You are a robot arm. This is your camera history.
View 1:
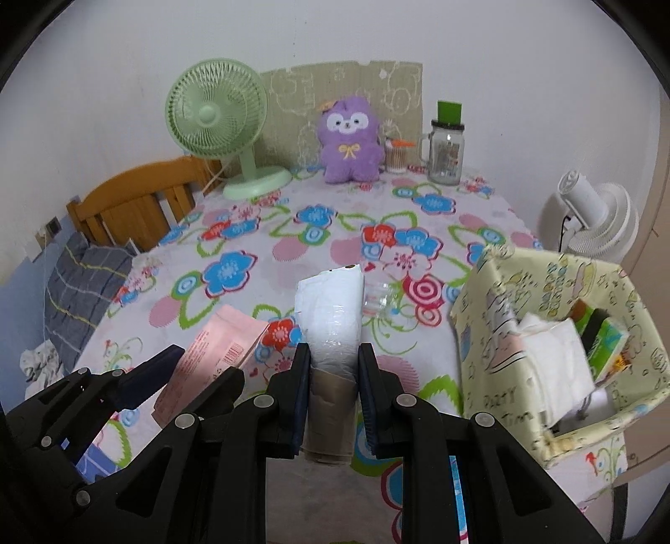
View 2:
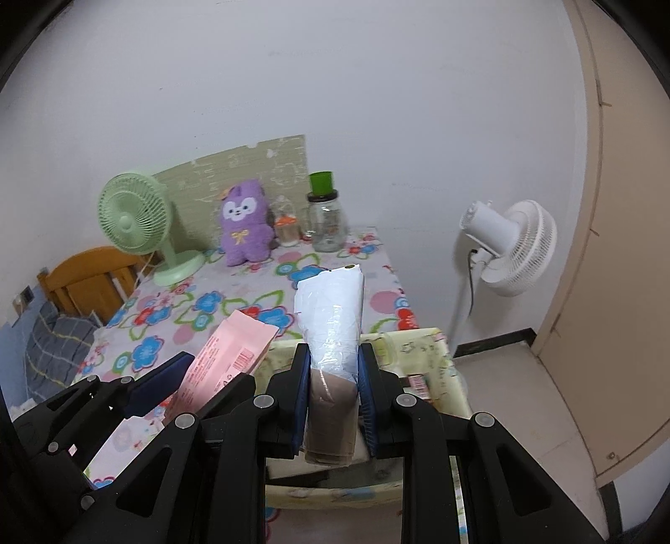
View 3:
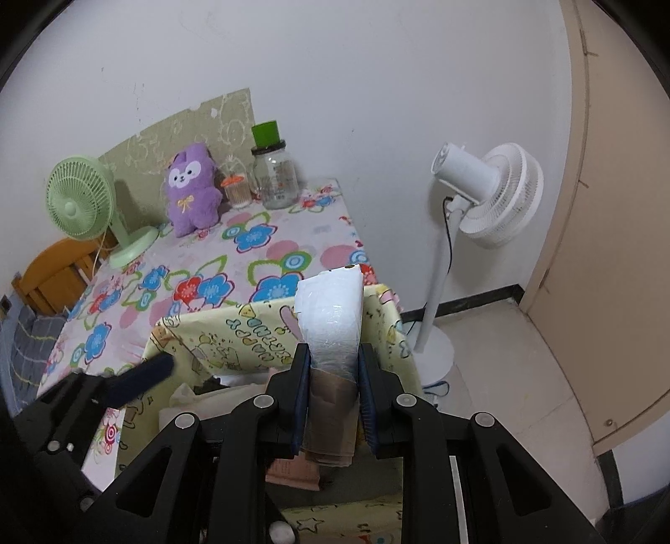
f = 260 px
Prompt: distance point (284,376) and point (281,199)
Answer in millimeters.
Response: Best guess: 472 mm.

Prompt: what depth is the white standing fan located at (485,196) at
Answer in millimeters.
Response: Approximately 498 mm.

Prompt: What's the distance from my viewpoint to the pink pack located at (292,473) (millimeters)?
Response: Close to 122 mm.

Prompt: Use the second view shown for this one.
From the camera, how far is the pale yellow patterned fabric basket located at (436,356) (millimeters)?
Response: It's 231 mm away.

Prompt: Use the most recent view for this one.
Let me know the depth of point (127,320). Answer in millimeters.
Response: Close to 339 mm.

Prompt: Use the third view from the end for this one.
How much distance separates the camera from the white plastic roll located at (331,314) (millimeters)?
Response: It's about 117 mm away.

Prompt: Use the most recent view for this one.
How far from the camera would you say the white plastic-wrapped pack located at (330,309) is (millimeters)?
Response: 118 mm from the camera.

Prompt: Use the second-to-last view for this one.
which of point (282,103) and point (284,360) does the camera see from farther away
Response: My answer is point (282,103).

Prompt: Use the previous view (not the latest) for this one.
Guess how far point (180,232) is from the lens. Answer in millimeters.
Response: I'd estimate 703 mm.

